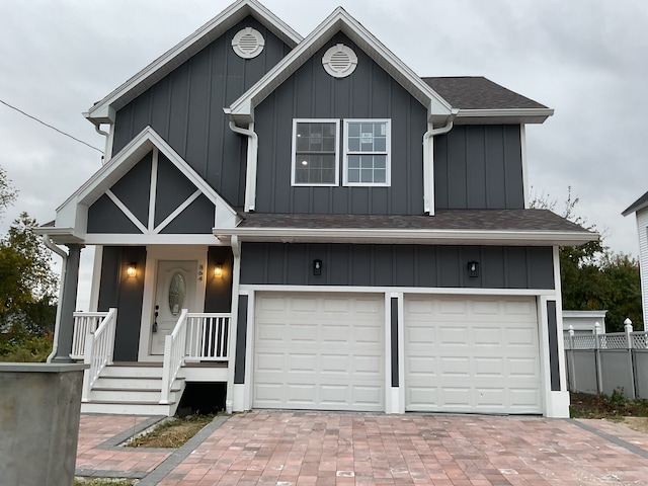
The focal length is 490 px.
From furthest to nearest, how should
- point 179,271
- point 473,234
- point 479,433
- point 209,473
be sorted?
point 179,271, point 473,234, point 479,433, point 209,473

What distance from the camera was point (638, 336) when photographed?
955cm

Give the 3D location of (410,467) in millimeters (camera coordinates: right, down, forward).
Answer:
(896, 2320, 5121)

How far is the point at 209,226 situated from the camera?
8.30 metres

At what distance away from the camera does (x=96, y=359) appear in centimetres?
790

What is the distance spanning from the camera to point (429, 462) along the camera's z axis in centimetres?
530

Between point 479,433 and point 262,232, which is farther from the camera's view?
point 262,232

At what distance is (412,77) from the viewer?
28.8 ft

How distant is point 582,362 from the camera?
11.5 metres

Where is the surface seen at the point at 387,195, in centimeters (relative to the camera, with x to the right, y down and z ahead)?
(114, -85, 890)

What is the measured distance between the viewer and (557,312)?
809 centimetres

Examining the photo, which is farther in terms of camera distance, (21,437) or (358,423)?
(358,423)

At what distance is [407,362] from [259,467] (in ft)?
12.4

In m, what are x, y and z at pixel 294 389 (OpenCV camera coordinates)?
(-0.50, 2.43, 8.21)

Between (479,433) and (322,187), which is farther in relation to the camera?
(322,187)

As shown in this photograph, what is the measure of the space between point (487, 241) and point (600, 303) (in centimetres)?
2238

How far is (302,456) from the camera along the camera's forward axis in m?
5.45

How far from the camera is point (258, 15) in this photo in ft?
33.1

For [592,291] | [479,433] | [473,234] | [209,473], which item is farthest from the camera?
[592,291]

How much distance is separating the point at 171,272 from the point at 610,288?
79.9ft

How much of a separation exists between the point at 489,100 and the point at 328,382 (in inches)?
247

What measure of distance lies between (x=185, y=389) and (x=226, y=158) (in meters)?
4.41

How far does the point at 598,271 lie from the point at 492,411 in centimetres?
2217
